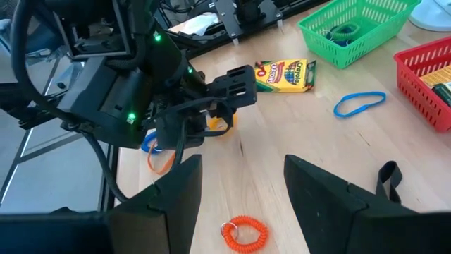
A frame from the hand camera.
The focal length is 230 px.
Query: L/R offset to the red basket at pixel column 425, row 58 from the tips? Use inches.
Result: I'd say 10.4in to the right.
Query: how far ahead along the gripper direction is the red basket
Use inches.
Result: Close to 9.0in.
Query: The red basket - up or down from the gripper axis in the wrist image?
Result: Up in the wrist-cam view.
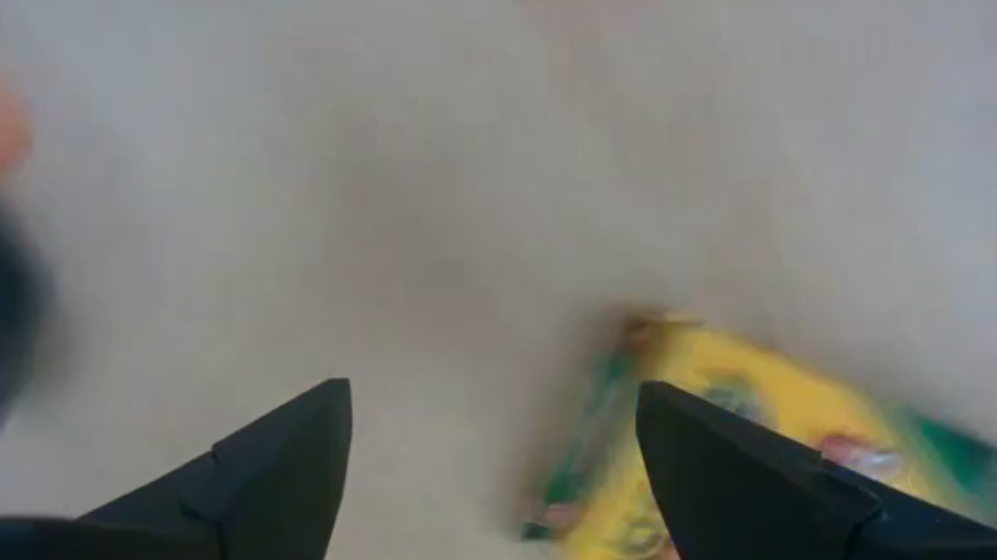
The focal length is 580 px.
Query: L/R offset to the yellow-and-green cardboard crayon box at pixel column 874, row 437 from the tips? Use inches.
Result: I'd say 4.0in to the right.
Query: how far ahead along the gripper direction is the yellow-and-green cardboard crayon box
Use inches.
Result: Close to 1.2in.
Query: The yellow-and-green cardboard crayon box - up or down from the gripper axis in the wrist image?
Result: Down in the wrist-cam view.
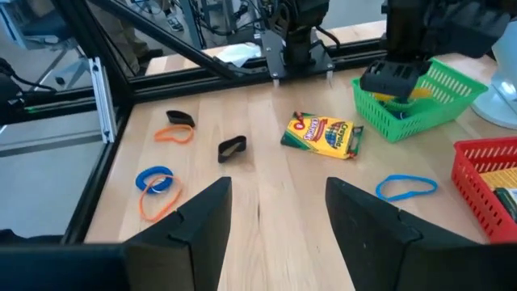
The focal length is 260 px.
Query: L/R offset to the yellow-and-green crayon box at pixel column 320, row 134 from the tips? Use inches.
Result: I'd say 3.4in to the right.
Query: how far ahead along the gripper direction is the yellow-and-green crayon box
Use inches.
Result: Close to 11.3in.
